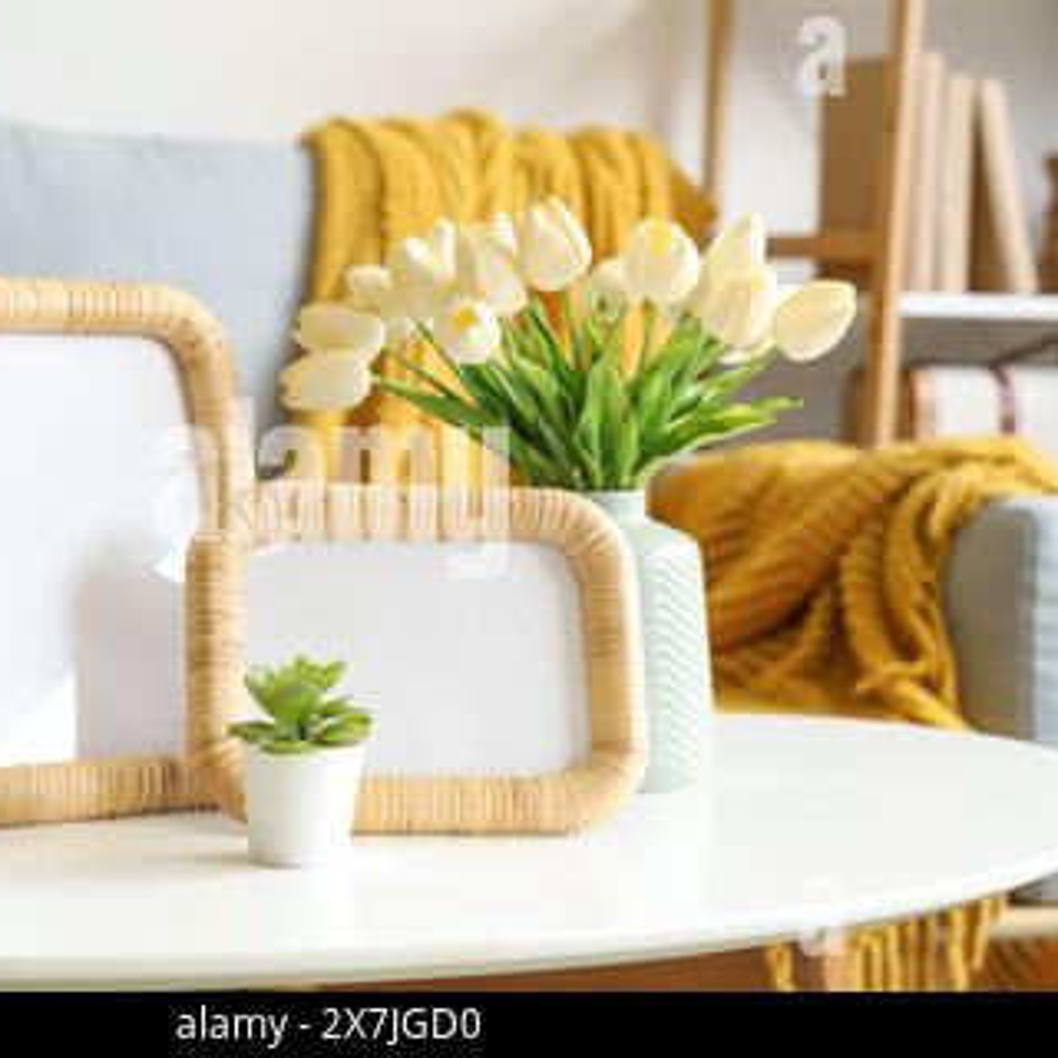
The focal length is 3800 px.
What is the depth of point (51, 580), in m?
2.10
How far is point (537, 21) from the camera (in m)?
4.35
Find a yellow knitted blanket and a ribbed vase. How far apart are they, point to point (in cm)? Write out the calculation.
Yellow knitted blanket: pixel (467, 190), depth: about 375.2 cm
Ribbed vase: pixel (669, 646), depth: about 220.5 cm
Gap across the image: about 40.7 cm
Depth gap = 375.2 - 220.5 = 154.7 cm
Distance = sqrt(gap across the image^2 + depth gap^2) = sqrt(40.7^2 + 154.7^2) = 160.0 cm
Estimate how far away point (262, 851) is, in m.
1.96
